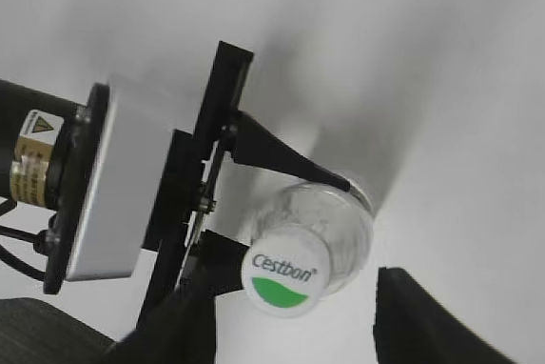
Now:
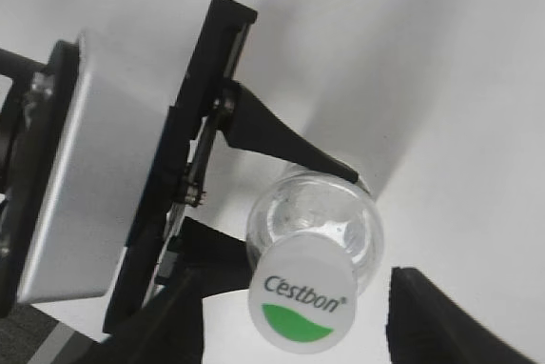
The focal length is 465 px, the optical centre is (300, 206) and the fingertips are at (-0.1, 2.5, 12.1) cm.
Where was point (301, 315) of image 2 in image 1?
[282, 285]
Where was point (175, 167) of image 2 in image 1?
[189, 180]
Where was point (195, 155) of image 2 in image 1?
[210, 173]
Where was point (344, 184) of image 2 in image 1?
[334, 190]
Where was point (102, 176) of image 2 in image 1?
[125, 177]
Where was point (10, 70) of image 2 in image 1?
[62, 112]
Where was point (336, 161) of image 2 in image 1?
[330, 173]
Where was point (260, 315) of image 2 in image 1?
[249, 286]
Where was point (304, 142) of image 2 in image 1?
[302, 158]
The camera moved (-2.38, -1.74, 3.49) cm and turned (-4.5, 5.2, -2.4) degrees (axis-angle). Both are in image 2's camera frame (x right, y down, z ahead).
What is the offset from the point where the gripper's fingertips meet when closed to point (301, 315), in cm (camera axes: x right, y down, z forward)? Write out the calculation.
In image 1: (282, 285)
Lens distortion: small
Corrected for the turn = (282, 285) rotated by (4.5, -5.2, 2.4) degrees = (237, 247)
Parallax in y = 247 − 315 = -68 px
Pixels from centre = 247 − 206 = 41 px
Depth = (focal length × move down − pixels from centre × move ahead) ÷ parallax = (465 × (-1.74) − 41 × 3.49) ÷ (-68) = (-809.1 − 143.09) ÷ (-68) = -952.19 ÷ (-68) = 14.0 cm
Right of the camera = (x − centre x) × depth ÷ focal length = (301 − 300) × 14.0 ÷ 465 = 0.0 cm
Down from the camera = (y − centre y) × depth ÷ focal length = (315 − 206) × 14.0 ÷ 465 = 3.3 cm
Offset = (right, down, depth) − fingertips = (0.0, 3.3, 14.0) − (-0.1, 2.5, 12.1) = (0.1, 0.8, 1.9) cm
Is that point where the fingertips would close? maybe
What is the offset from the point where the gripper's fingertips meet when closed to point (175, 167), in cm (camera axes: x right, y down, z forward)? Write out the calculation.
In image 1: (189, 180)
Lens distortion: small
Corrected for the turn = (189, 180) rotated by (4.5, -5.2, 2.4) degrees = (144, 136)
Parallax in x = 144 − 175 = -31 px
Pixels from centre = 144 − 300 = -156 px
Depth = (focal length × move right − pixels from centre × move ahead) ÷ parallax = (465 × (-2.38) − (-156) × 3.49) ÷ (-31) = (-1106.7 − (-544.44)) ÷ (-31) = -562.26 ÷ (-31) = 18.1 cm
Right of the camera = (x − centre x) × depth ÷ focal length = (175 − 300) × 18.1 ÷ 465 = -4.9 cm
Down from the camera = (y − centre y) × depth ÷ focal length = (167 − 206) × 18.1 ÷ 465 = -1.5 cm
Offset = (right, down, depth) − fingertips = (-4.9, -1.5, 18.1) − (-0.1, 2.5, 12.1) = (-4.8, -4.0, 6.0) cm
Is that point where the fingertips would close? no
